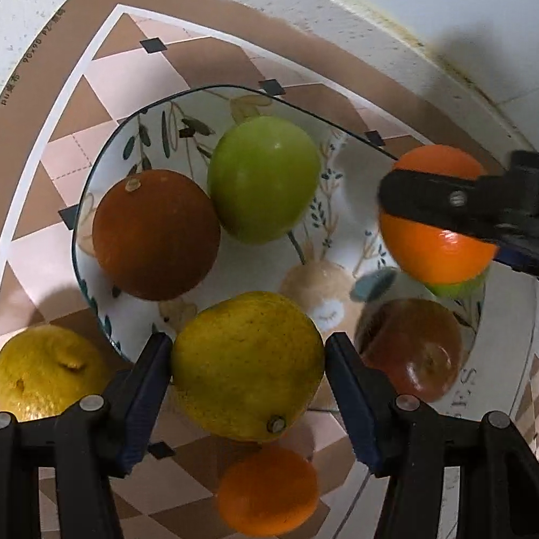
(1) A pointer held at the reddish fruit at (x=414, y=348) should indicate the yellow-green citrus at (x=248, y=365). Which way in the image does it aim horizontally, left or right?
a: right
b: left
Solution: b
(2) To carry the reddish fruit at (x=414, y=348) over to the green apple, should the arm head toward the left side of the frame?
a: no
b: yes
Solution: b
(3) Hit the yellow citrus at (x=41, y=373) sideways toward the farthest side edge of the frame. Which way is that, left or right?
a: left
b: right
Solution: b
(4) Would a hand coming straight in from the right edge of the frame pass the yellow citrus at (x=41, y=373)'s horizontal position before reaching the green apple's?
a: no
b: yes
Solution: a
